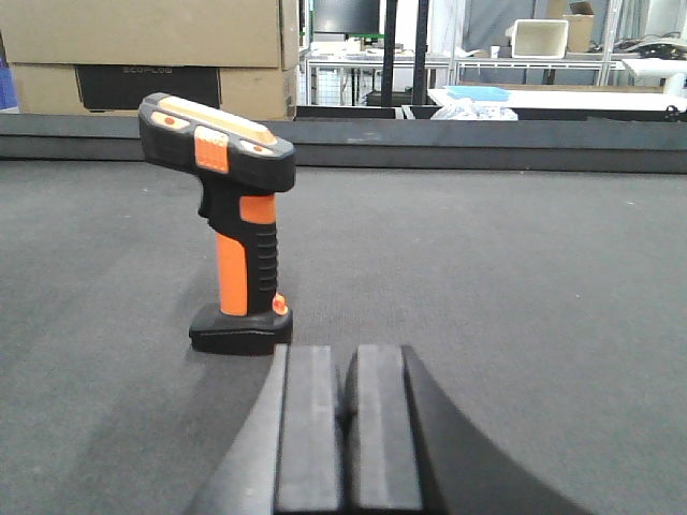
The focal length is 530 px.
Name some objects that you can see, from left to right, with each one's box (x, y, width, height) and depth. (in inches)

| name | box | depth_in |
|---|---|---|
| brown cardboard box | [0, 0, 298, 70] | 35.4 |
| brown cardboard box | [12, 64, 285, 56] | 37.0 |
| orange black handheld scanner | [138, 93, 157, 261] | 14.2 |

